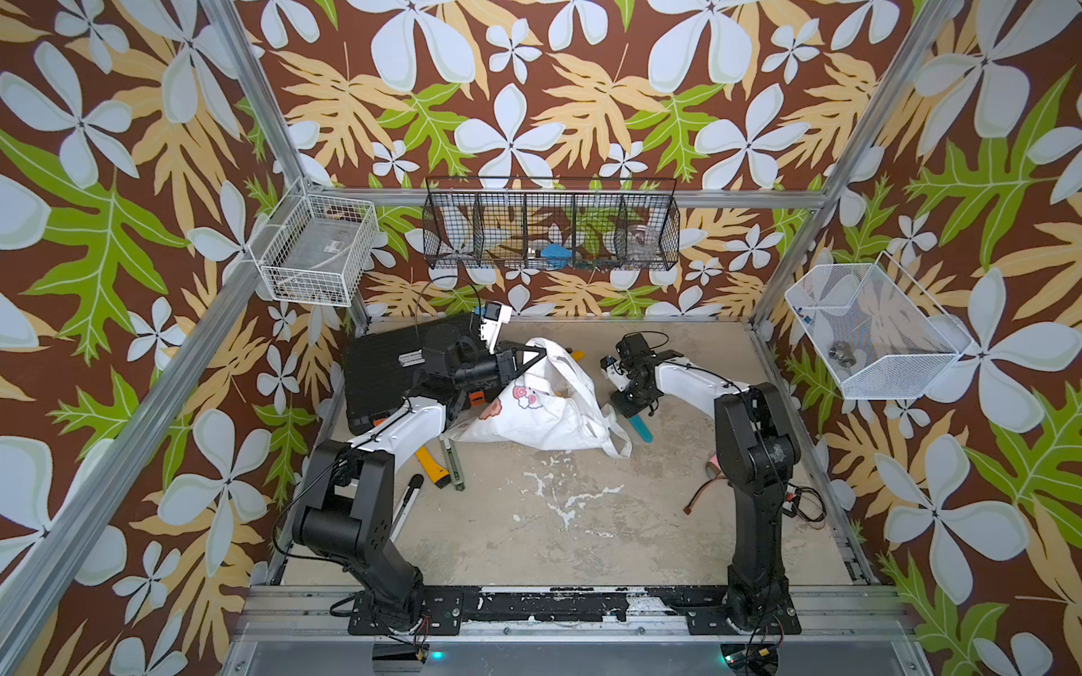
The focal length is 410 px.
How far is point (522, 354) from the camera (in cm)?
78.0
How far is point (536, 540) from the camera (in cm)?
84.4
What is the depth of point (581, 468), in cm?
94.0
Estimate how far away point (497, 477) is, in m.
0.929
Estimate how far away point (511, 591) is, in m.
0.789
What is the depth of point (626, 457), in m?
0.944
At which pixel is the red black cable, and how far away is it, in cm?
(703, 487), 91.0 cm
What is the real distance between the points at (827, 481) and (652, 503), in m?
0.441
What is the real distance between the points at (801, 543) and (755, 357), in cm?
50.4
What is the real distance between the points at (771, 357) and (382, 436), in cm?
111.7
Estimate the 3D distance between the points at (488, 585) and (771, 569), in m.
0.494
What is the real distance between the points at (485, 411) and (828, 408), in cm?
80.0
